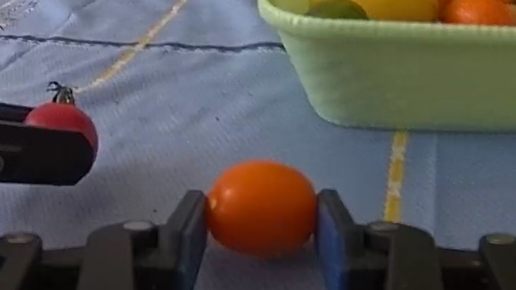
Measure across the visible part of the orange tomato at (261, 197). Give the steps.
Real span ≈ 2.7 cm
Endpoints: (261, 160), (261, 258)
Span in the image = 258 − 160 = 98 px
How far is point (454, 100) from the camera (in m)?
0.20
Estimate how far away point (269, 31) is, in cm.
31.2
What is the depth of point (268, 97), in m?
0.25
